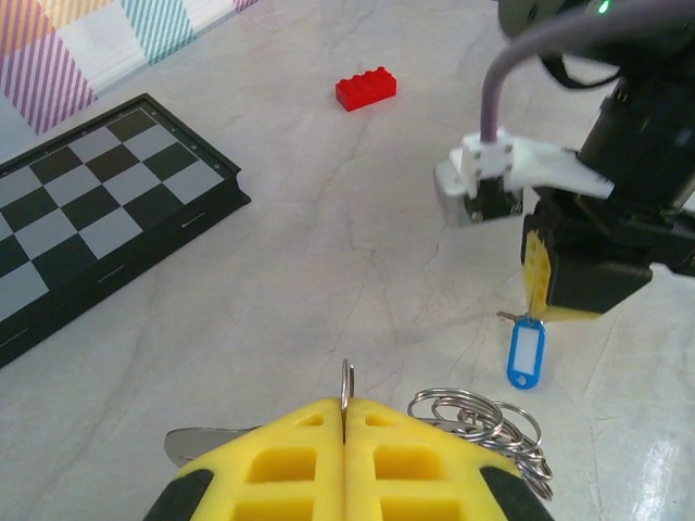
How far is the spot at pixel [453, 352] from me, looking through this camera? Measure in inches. about 12.2in
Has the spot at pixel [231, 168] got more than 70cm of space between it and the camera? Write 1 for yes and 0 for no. 0
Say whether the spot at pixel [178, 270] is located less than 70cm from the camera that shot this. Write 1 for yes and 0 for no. 1
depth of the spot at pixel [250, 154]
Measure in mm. about 453mm
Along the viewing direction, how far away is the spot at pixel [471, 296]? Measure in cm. about 33.5cm
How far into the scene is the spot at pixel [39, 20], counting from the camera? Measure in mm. about 467mm
